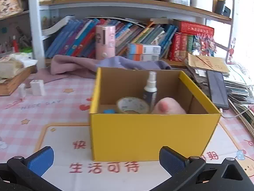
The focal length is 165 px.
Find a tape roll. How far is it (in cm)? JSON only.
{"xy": [133, 106], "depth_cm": 45.1}
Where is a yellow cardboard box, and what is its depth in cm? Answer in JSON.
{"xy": [150, 134], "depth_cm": 27.3}
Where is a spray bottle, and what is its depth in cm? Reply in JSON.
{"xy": [150, 89], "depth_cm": 41.2}
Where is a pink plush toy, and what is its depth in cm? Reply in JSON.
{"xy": [168, 106], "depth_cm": 35.0}
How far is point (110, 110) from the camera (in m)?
0.431
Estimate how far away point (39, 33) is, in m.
0.630
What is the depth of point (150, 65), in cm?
65.7
